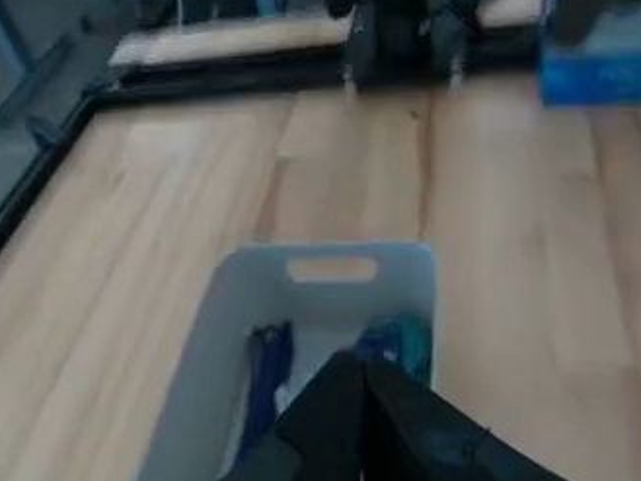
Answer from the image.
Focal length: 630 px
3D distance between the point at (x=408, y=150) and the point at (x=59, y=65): 3.261 meters.
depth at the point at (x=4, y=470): 0.411 meters.
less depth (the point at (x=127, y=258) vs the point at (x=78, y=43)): The point at (x=127, y=258).
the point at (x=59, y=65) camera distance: 3.378 meters.
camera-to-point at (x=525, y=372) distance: 0.394 meters.
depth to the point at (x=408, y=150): 0.591 meters.
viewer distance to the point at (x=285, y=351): 0.422 meters.
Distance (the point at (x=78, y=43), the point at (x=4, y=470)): 3.557 meters.
